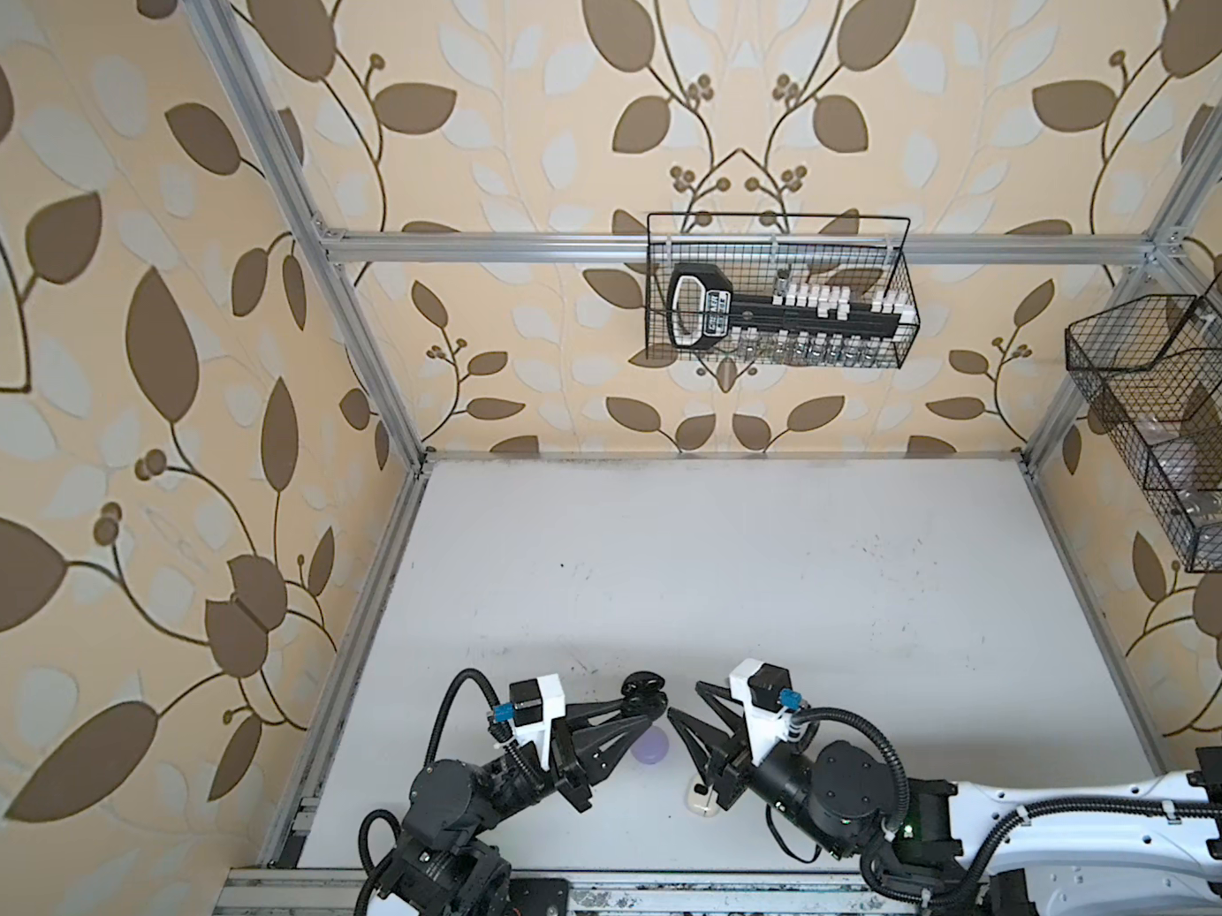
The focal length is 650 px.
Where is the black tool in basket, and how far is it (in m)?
(702, 311), 0.851 m
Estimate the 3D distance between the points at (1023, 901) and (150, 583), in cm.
92.4
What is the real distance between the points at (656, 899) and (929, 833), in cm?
37.2
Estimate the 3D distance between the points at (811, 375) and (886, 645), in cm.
47.5
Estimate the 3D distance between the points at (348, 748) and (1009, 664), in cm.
94.7
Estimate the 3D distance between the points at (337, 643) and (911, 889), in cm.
88.9
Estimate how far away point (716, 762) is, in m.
0.597
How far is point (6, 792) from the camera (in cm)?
53.1
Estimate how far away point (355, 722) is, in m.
0.919
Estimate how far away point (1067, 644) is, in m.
0.984
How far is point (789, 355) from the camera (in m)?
0.891
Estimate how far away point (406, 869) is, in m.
0.597
